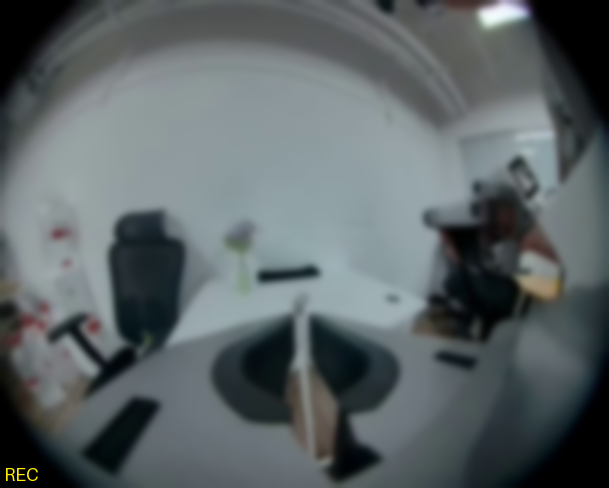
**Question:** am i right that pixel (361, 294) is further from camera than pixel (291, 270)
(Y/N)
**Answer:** N.

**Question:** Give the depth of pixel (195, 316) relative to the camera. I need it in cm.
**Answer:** 39.4 cm.

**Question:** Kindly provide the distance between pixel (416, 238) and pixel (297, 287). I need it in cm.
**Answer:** 145.1 cm.

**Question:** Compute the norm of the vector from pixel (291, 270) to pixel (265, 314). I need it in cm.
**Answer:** 43.1 cm.

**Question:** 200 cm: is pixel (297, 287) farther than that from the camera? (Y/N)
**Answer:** N.

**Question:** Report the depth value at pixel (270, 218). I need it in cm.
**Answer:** 80.1 cm.

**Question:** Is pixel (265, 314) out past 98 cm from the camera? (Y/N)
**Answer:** N.

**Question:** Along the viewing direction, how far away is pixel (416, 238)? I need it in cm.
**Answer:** 133.3 cm.

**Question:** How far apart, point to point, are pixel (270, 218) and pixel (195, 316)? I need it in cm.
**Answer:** 59.6 cm.

